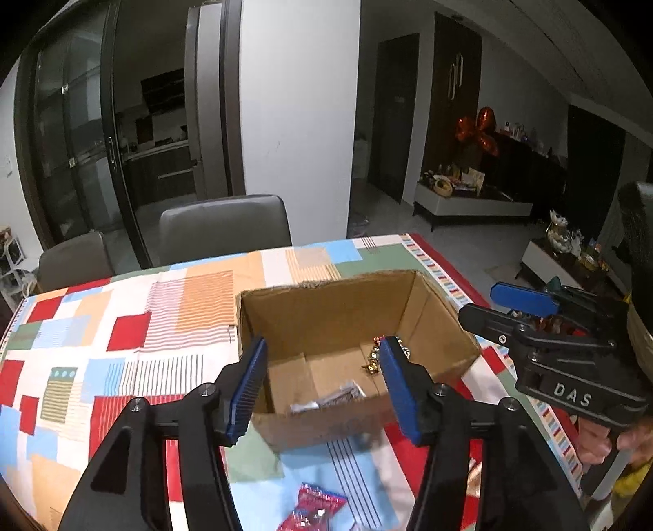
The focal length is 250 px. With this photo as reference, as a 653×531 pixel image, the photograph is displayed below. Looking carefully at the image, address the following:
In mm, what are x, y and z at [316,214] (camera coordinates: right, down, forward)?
(-38, -374, 1451)

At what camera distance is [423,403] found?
7.7 centimetres

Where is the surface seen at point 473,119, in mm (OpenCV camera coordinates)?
(1583, -1670, 1906)

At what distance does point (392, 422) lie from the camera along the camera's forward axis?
0.933ft

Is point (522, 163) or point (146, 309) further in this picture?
point (522, 163)

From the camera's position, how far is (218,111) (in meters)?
1.000

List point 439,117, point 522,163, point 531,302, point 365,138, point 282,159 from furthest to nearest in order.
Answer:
point 365,138, point 522,163, point 439,117, point 282,159, point 531,302

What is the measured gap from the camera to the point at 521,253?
212.5cm

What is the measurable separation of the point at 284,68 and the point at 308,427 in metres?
1.330

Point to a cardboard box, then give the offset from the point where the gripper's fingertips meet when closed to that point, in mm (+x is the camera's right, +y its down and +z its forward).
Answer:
(347, 311), offset (32, 9, 197)

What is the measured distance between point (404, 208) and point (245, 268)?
8.335 ft

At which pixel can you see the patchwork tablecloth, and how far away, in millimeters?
[123,347], 354 millimeters

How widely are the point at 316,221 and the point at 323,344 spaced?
1.206 m

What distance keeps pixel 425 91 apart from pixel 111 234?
291.0cm

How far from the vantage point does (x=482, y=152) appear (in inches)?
80.04

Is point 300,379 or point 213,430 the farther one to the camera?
point 300,379

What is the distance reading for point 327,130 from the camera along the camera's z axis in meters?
1.148

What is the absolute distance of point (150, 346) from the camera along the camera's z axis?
0.368 m

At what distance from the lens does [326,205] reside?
1.431 m
